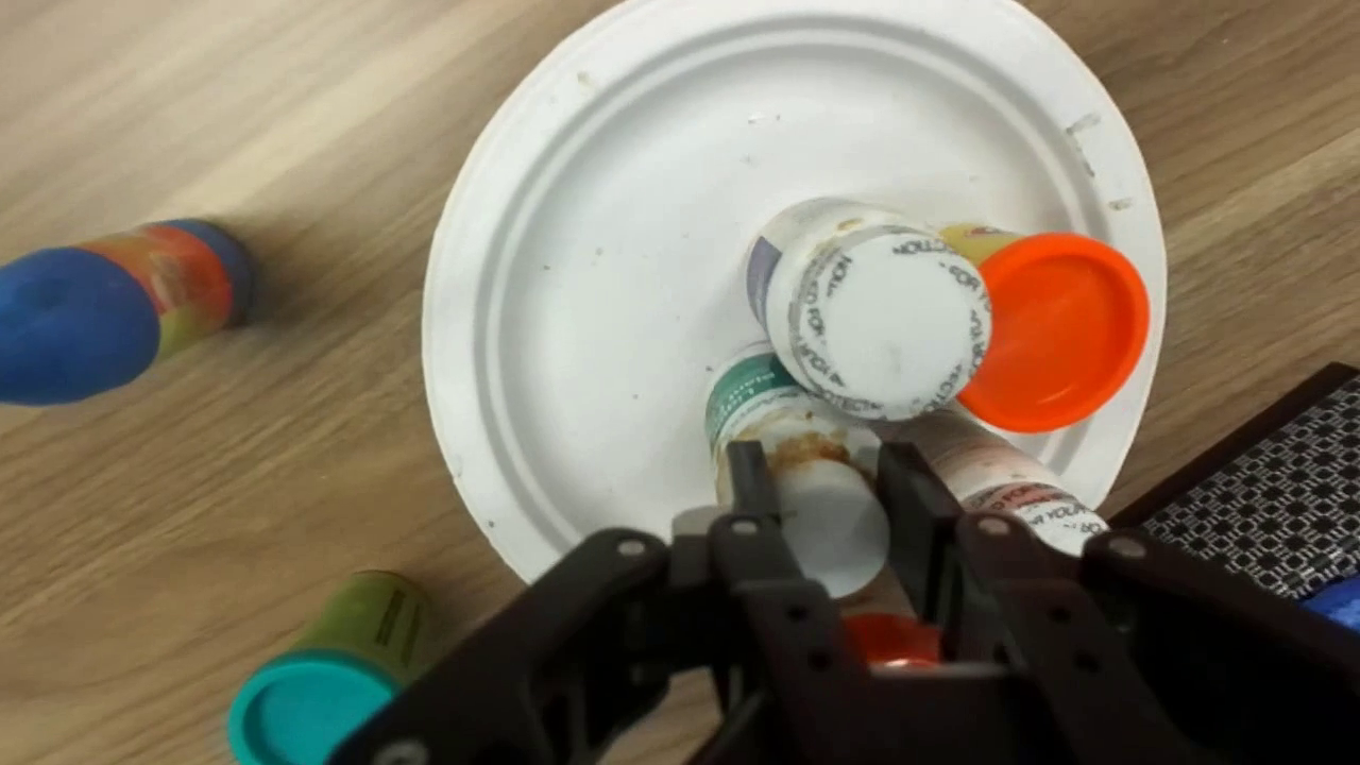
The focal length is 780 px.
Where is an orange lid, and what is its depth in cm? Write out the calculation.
Location: (1052, 336)
Edges: (1043, 430), (1073, 234)
Size in pixels = √((1073 − 1043)² + (430 − 234)²) = 198 px
Physical size ≈ 4.9 cm
Depth = focal length × physical size ÷ size in pixels = 780 × 4.9 ÷ 198 = 19.3 cm
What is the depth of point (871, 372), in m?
0.159
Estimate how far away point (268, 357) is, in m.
0.240
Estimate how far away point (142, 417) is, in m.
0.244
